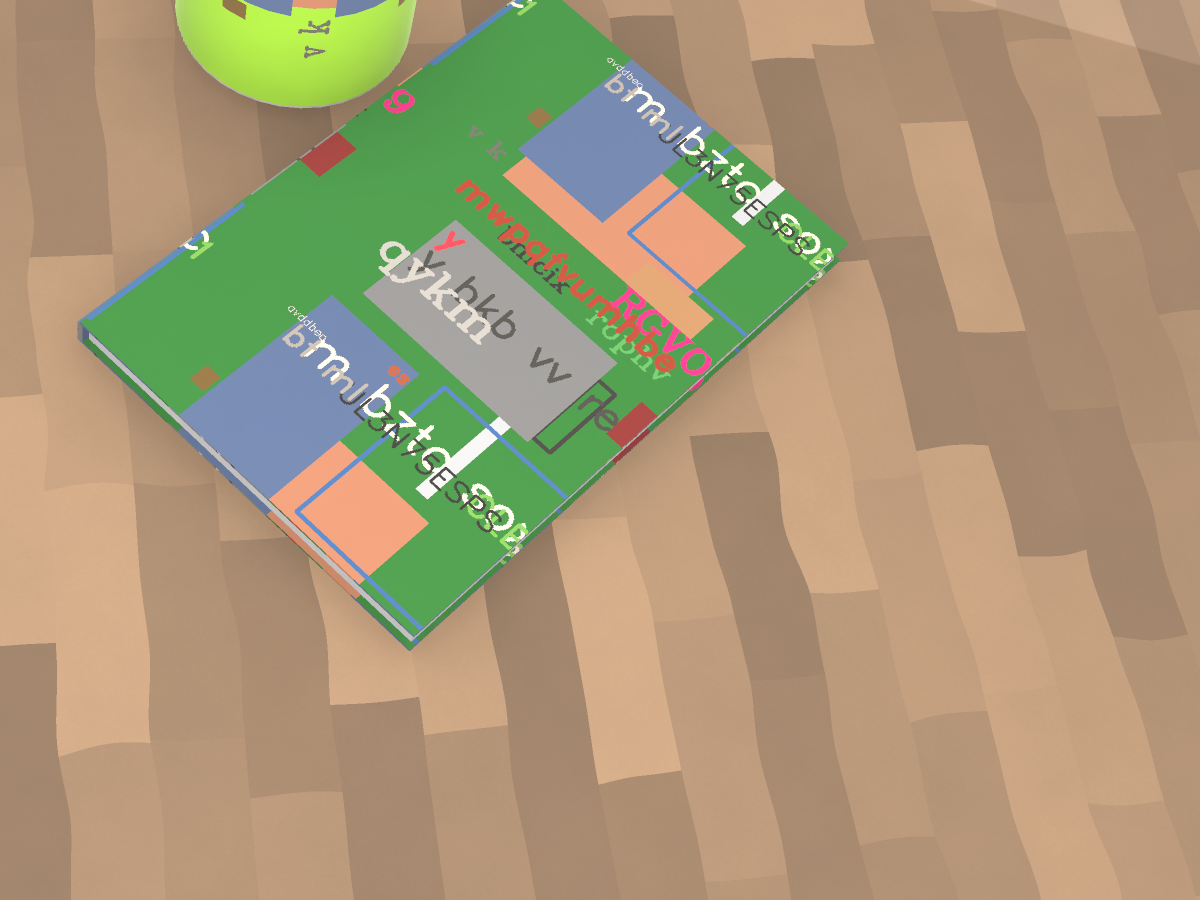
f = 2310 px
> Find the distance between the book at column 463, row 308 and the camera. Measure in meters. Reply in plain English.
In camera coordinates, the book at column 463, row 308 has a depth of 0.684 m.
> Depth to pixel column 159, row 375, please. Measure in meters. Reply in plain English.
Pixel column 159, row 375 has a depth from the camera of 0.654 m.
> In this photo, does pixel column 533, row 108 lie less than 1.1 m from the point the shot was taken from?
Yes
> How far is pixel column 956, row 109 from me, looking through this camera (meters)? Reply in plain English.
In this image, the depth of pixel column 956, row 109 is roughly 0.771 m.
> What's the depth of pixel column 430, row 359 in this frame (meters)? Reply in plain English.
As far as I can tell, pixel column 430, row 359 is 0.673 m from the camera.
